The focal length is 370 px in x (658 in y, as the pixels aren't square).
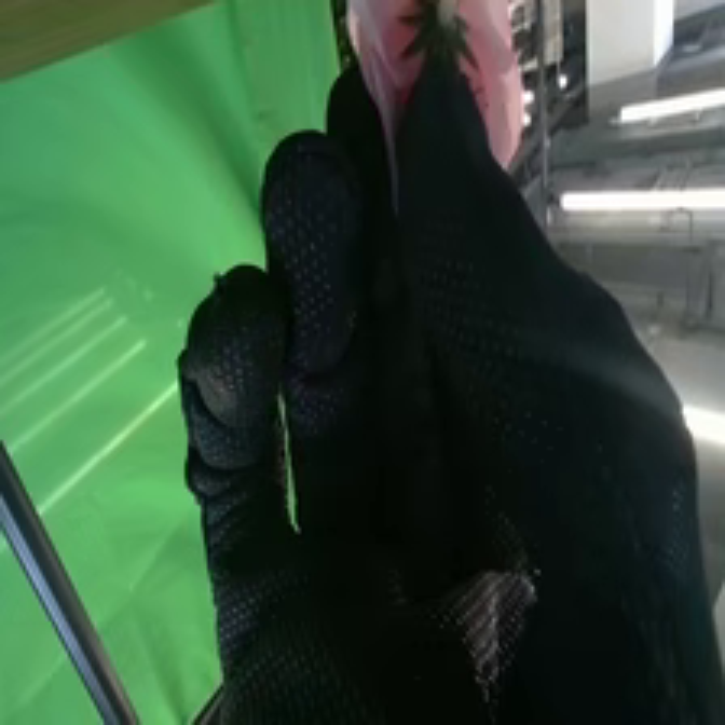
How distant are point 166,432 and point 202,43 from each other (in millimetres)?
653

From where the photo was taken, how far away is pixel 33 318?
0.861 m

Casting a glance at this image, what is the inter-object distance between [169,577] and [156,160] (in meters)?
0.697

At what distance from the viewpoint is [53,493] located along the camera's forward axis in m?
0.908

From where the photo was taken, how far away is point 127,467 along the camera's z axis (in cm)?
101.2

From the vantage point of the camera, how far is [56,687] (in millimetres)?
951

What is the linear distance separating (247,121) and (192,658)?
997mm

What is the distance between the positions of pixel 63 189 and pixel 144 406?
1.174 ft

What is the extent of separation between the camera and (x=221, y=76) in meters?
1.113

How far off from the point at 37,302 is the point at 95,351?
13.0 cm

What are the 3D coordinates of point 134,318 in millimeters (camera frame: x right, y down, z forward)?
(-636, -64, 997)

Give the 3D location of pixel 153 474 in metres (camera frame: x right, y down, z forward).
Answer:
(-0.619, 0.188, 1.060)

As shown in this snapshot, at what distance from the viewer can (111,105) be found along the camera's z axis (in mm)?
933

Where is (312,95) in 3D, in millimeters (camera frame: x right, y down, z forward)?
(-198, -549, 1345)

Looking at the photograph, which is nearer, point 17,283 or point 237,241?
point 17,283

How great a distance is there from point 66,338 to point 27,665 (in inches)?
18.51

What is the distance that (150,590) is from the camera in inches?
42.57

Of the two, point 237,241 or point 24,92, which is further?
point 237,241

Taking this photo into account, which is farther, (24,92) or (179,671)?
(179,671)

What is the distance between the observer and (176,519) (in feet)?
3.648

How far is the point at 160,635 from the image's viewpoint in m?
1.110
